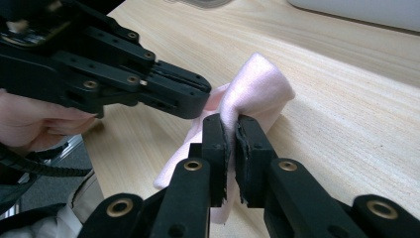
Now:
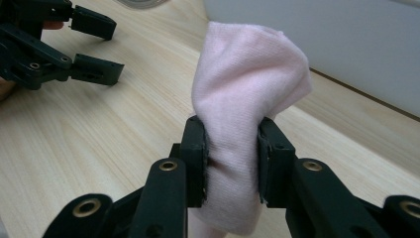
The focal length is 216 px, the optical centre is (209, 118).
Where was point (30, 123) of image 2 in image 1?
[125, 123]
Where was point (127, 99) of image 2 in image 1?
hidden
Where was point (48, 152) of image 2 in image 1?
[141, 149]
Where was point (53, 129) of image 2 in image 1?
[144, 128]
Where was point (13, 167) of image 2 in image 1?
[115, 161]
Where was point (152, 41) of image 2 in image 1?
[228, 36]
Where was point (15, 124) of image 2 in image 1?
[115, 124]
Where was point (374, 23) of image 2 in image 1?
out of view
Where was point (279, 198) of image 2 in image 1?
on the gripper
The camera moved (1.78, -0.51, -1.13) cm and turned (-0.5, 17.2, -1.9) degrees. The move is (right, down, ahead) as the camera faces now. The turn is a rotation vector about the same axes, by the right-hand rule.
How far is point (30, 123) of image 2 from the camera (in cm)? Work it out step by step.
Match in image 1: (125, 123)
Lens distortion: small
Corrected for the turn = (125, 123) rotated by (0.5, -17.2, 1.9) degrees = (37, 117)
Disparity in x = 37 - 30 = 7 px, too small to triangulate
Depth by eye ≈ 19.4 cm
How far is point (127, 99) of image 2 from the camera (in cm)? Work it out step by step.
Match in image 1: hidden, so can't triangulate
Depth by eye ≈ 19.8 cm
